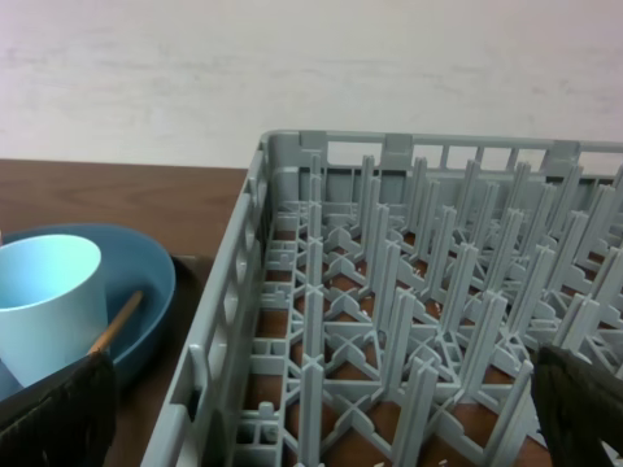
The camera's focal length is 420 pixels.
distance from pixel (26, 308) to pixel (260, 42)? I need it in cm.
Approximately 42.8 centimeters
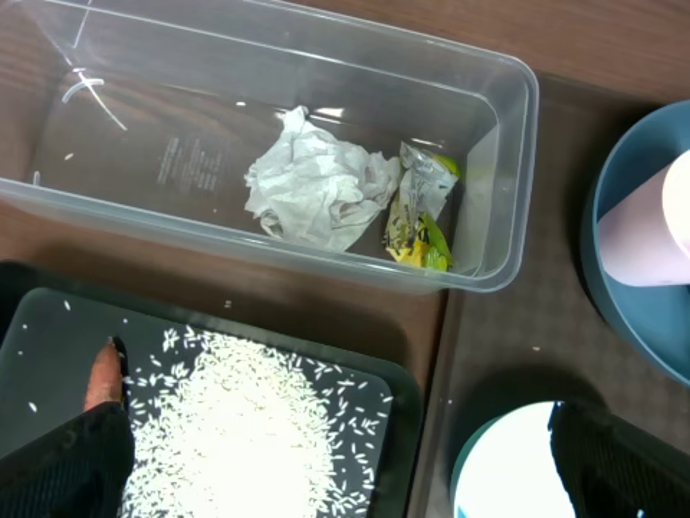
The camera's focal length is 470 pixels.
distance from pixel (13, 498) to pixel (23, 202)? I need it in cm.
Approximately 28.9 centimeters
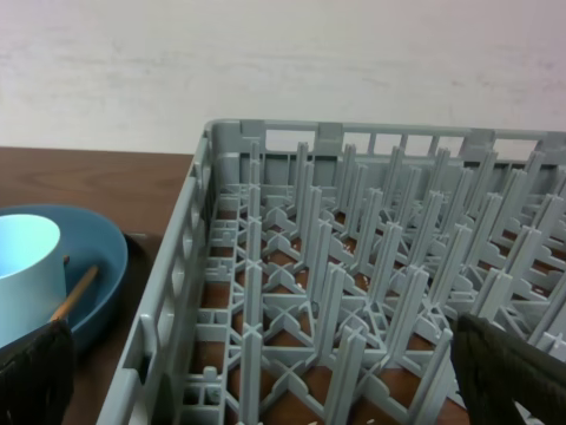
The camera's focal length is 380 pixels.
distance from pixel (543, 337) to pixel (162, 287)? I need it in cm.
Approximately 27.9 centimeters
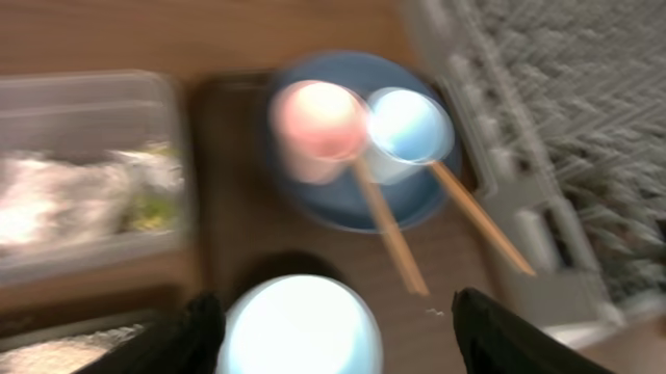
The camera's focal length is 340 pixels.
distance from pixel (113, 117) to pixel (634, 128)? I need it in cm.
Approximately 64.1 centimeters
